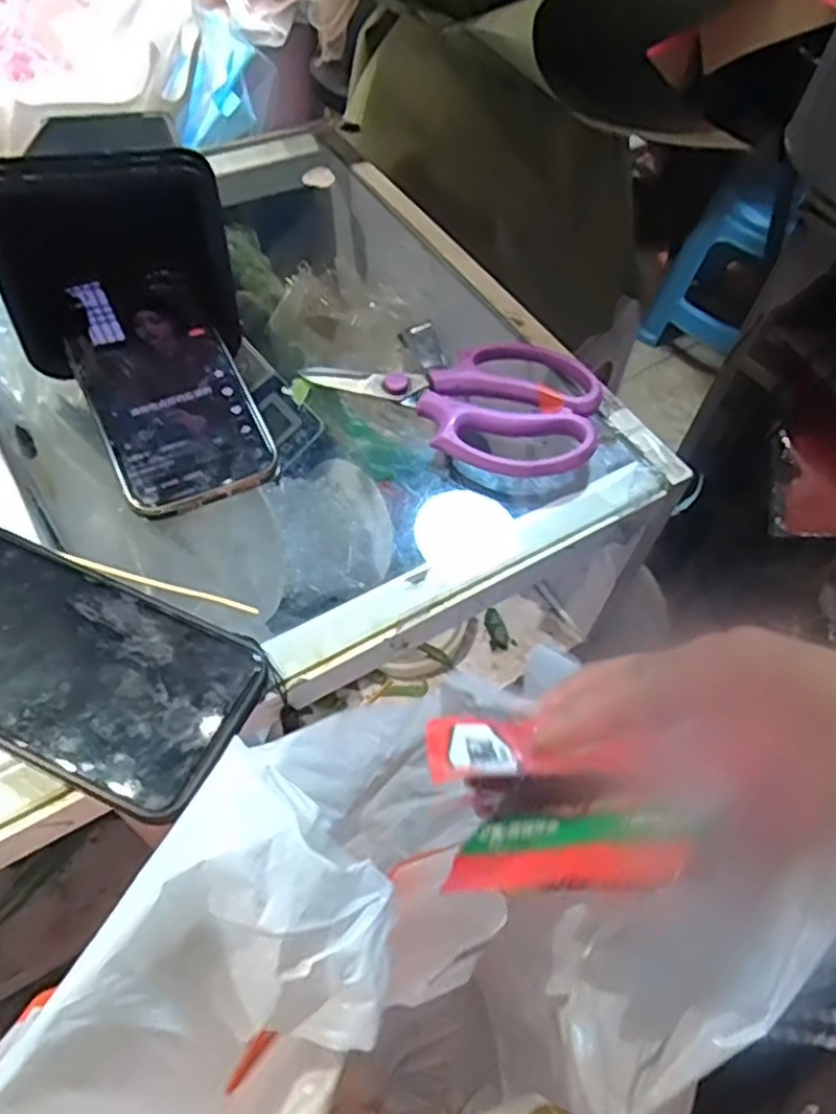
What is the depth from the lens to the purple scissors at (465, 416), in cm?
39.0
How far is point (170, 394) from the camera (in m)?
0.367
